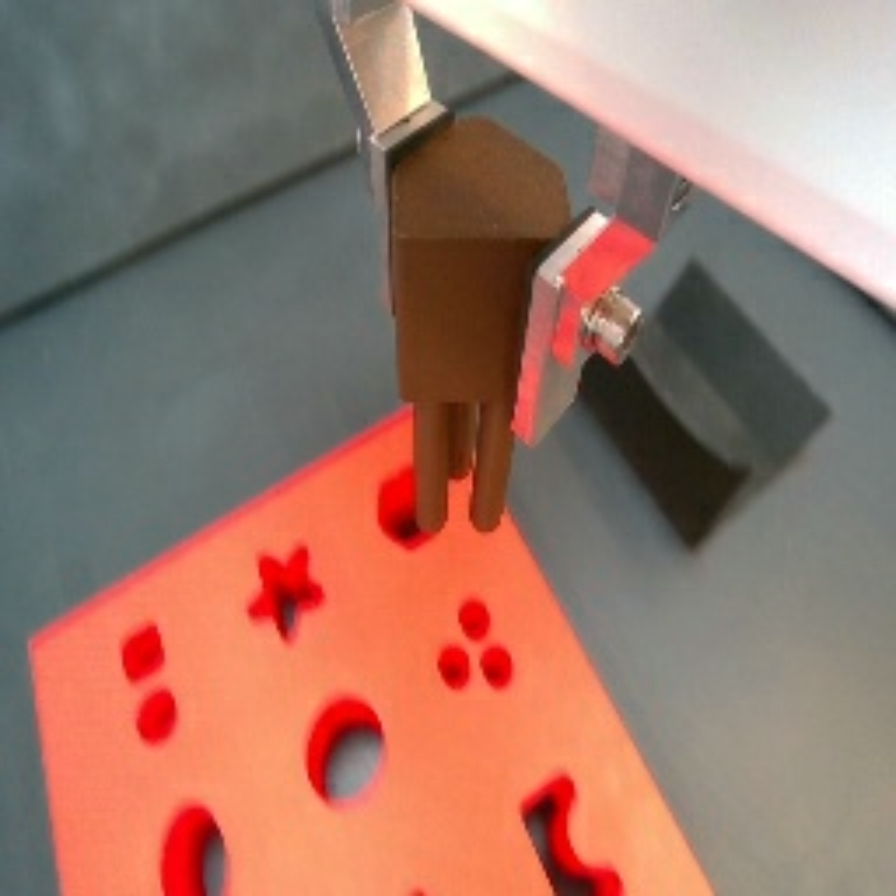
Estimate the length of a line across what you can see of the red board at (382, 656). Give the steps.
True span ≈ 26.0 cm
Opposite edges: (33, 656), (582, 656)
Apparent span = 582 - 33 = 549 px
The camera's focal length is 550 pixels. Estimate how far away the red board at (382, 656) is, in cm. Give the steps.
Depth = focal length × true span / apparent span = 550 × 26.0 / 549 = 26.0 cm
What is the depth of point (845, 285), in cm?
42.4
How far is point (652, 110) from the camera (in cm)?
7.0
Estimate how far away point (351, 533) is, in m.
0.28
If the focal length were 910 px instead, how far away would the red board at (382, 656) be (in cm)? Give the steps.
Depth = focal length × true span / apparent span = 910 × 26.0 / 549 = 43.1 cm
